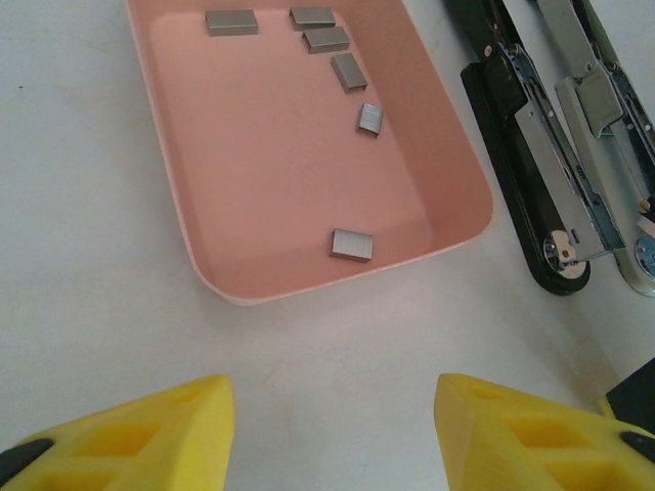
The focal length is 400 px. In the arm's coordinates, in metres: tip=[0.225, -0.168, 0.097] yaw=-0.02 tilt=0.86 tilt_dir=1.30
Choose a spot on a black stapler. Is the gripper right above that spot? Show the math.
Black stapler: pixel (518, 163)
Going straight down, the gripper lands at: (278, 399)
Offset right in the image ~ 0.132 m
Offset up in the image ~ 0.128 m
Image right, in the arm's axes = (cos(yaw), sin(yaw)) = (cos(-0.02), sin(-0.02)) = (1.000, -0.020)
Image up, in the arm's axes = (-sin(yaw), cos(yaw)) = (0.020, 1.000)
Move = offset right * image right + offset up * image up = 0.132 * (1.000, -0.020) + 0.128 * (0.020, 1.000) = (0.135, 0.125) m
Goal = tip + move = (0.225, -0.168) + (0.135, 0.125) = (0.360, -0.043) m
Length of the move = sqrt(0.135**2 + 0.125**2) = 0.184 m
Lined up (within 0.02 m)? 0.184 >= 0.02, so no
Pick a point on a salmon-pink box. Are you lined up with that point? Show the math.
Salmon-pink box: pixel (297, 154)
Going straight down, the gripper lands at: (278, 399)
Offset right in the image ~ 0.005 m
Offset up in the image ~ 0.118 m
Image right, in the arm's axes = (cos(yaw), sin(yaw)) = (cos(-0.02), sin(-0.02)) = (1.000, -0.020)
Image up, in the arm's axes = (-sin(yaw), cos(yaw)) = (0.020, 1.000)
Move = offset right * image right + offset up * image up = 0.005 * (1.000, -0.020) + 0.118 * (0.020, 1.000) = (0.007, 0.118) m
Goal = tip + move = (0.225, -0.168) + (0.007, 0.118) = (0.232, -0.050) m
Length of the move = sqrt(0.007**2 + 0.118**2) = 0.118 m
Lined up (within 0.02 m)? 0.118 >= 0.02, so no
